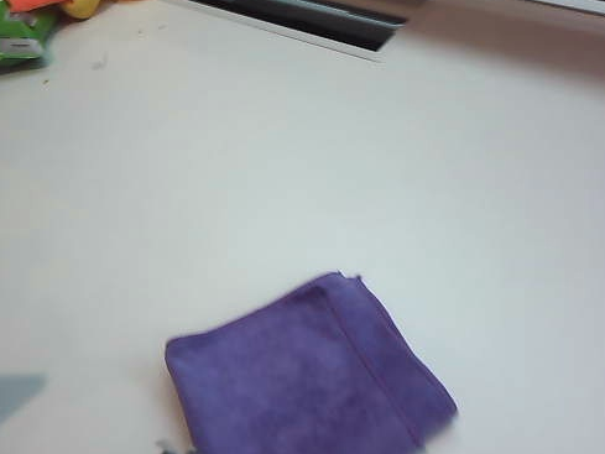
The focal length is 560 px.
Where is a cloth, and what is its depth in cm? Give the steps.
Location: (309, 394)
Endpoints: (197, 447), (414, 355)
Size in pixels = √((414 − 197)² + (447 − 355)²) = 236 px
Physical size ≈ 15.9 cm
Depth = focal length × physical size ÷ size in pixels = 560 × 15.9 ÷ 236 = 37.7 cm
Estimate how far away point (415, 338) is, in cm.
41.2
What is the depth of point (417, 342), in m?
0.41
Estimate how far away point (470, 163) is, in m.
0.50
